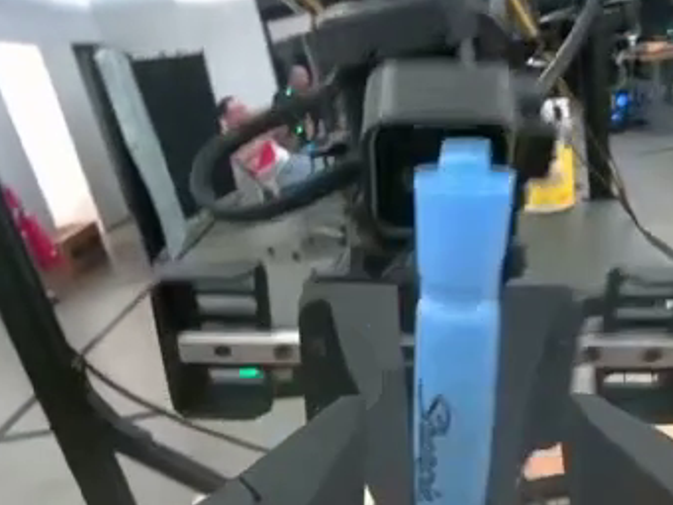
* **distance, fingertips to the blue marker near (x=464, y=189):** 4.3 centimetres.
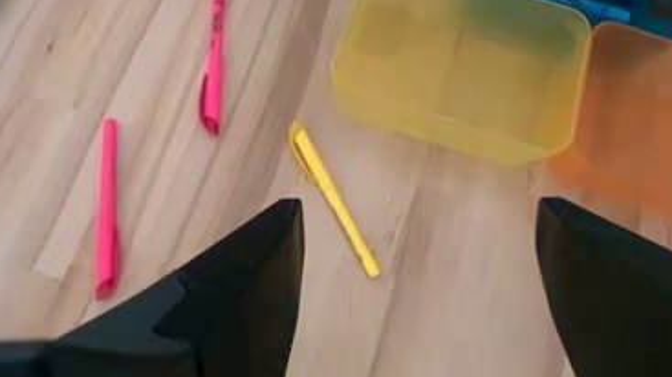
* **distance, fingertips to the pink marker near (x=213, y=77):** 39.9 centimetres.
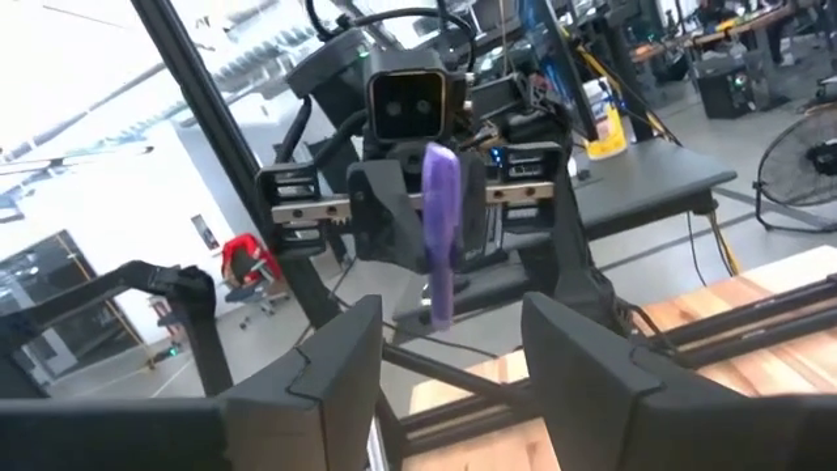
* **distance, fingertips to the purple marker near (x=440, y=169):** 7.4 centimetres.
